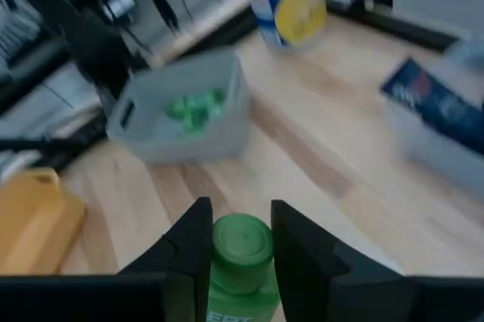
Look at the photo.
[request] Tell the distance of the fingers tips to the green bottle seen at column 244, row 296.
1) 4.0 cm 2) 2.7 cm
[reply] 2
